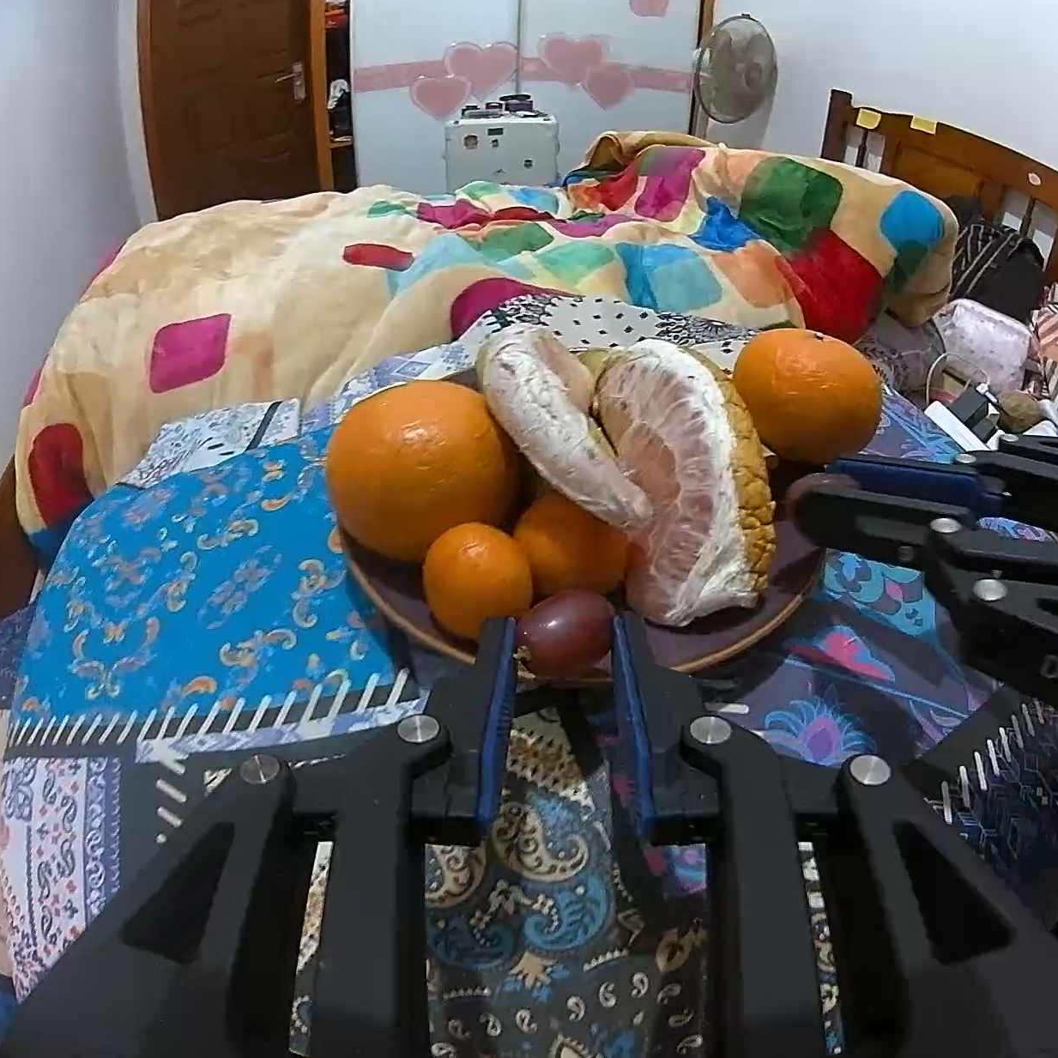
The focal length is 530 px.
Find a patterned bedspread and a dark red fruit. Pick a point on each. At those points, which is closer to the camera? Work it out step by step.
Patterned bedspread: at (206, 544), depth ≈ 19.2 cm
Dark red fruit: at (566, 630), depth ≈ 12.2 cm
Compare the depths: 12.2 < 19.2
Closer to the camera: dark red fruit
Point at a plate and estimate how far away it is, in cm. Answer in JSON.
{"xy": [772, 621], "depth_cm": 14.5}
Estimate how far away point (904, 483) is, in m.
0.137
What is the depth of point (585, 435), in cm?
14.4
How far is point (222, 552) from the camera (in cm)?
18.9
